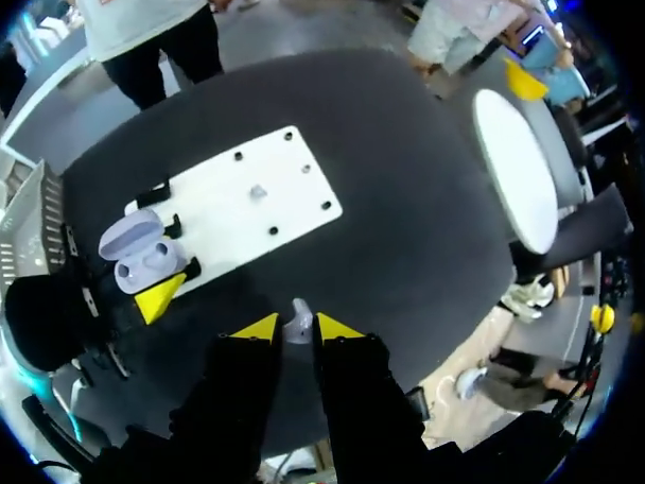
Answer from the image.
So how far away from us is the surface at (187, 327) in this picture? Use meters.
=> 0.250
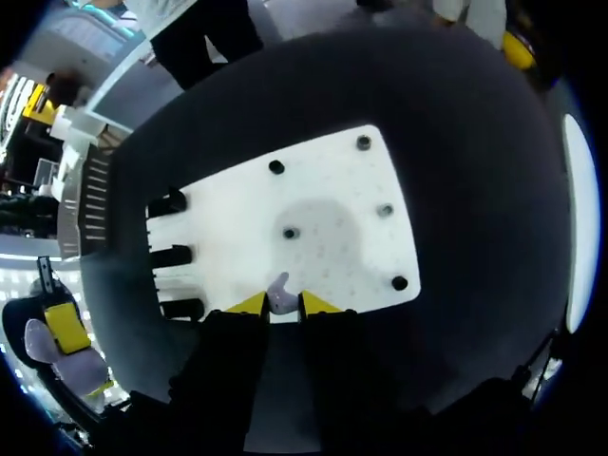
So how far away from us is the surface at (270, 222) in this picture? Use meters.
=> 0.176
